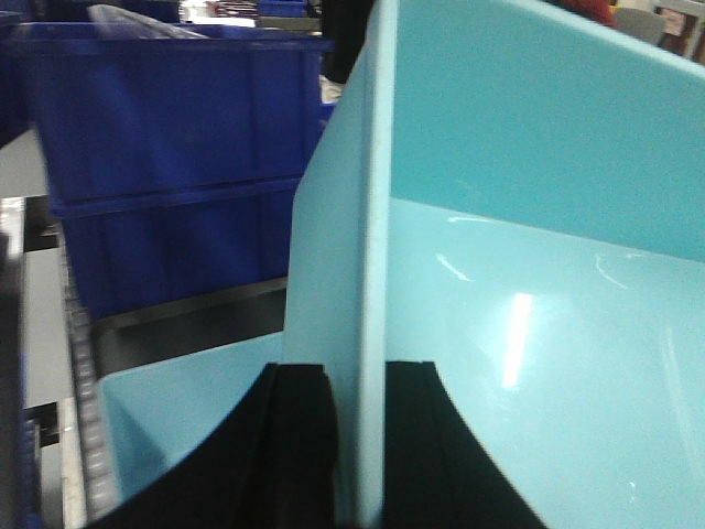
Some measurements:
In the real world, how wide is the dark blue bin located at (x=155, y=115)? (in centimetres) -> 16.7 centimetres
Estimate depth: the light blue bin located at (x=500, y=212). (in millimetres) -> 237 millimetres
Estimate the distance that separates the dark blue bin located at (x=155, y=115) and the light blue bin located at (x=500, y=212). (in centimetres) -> 47.4 centimetres
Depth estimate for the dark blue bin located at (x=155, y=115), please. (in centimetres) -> 60.3 centimetres
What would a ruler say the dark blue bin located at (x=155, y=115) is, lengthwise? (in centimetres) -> 31.9 centimetres
